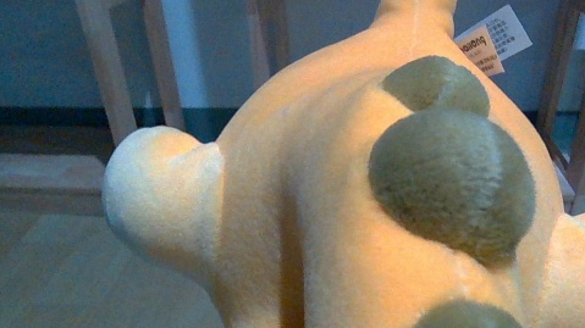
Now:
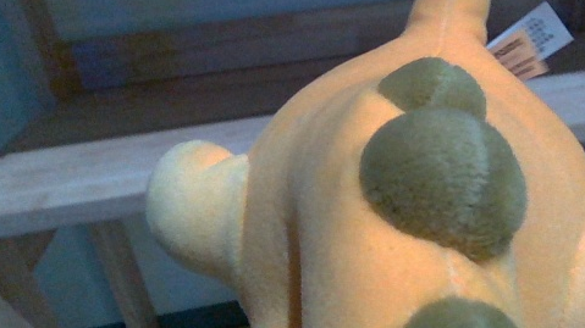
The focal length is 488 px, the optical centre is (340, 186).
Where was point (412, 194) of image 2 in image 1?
moved
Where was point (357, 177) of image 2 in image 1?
moved
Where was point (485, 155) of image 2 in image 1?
moved
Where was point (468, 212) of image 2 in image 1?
moved
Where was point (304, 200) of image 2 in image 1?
moved
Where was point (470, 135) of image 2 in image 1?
moved
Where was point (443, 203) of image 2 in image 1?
moved
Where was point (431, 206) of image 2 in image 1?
moved
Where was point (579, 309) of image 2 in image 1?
moved
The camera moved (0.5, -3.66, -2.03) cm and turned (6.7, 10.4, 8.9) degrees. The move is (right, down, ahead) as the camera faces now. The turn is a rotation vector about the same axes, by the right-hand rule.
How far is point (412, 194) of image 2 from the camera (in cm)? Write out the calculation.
Same point in image 1: it moved, so can't triangulate
Estimated depth ~ 6.5 cm
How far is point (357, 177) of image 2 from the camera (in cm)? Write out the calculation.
Same point in image 1: it moved, so can't triangulate
Estimated depth ~ 7.3 cm
